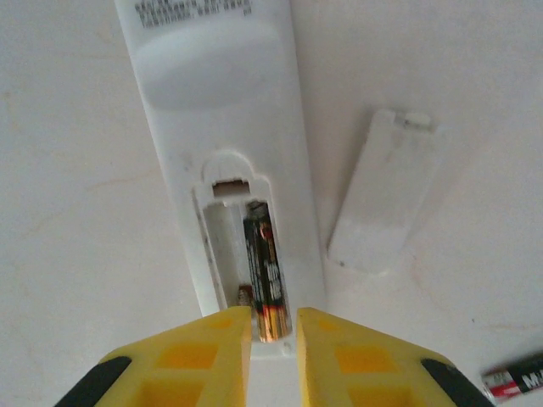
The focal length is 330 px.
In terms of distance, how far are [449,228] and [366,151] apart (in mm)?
45

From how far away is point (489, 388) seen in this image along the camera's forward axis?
14.1cm

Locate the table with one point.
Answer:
(85, 212)

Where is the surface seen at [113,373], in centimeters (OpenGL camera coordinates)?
(-2.8, -3.0, -5.8)

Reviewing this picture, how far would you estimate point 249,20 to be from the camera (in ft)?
0.28

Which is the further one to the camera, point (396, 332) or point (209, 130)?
point (396, 332)

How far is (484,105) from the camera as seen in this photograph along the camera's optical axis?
0.339 ft

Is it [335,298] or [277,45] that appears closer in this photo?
[277,45]

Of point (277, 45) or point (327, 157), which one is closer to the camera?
point (277, 45)

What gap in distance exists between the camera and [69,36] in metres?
0.11

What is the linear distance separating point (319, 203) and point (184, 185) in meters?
0.05

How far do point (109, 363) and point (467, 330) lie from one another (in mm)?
136

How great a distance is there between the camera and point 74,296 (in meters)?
0.16

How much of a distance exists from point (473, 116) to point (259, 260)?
8.2 cm

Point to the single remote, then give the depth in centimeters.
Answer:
(225,110), 9.6 centimeters

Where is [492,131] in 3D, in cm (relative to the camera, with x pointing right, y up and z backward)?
(7.1, 2.3, -10.6)

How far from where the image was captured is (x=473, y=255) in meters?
0.12

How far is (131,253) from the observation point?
0.14m

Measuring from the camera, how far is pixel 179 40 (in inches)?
3.55
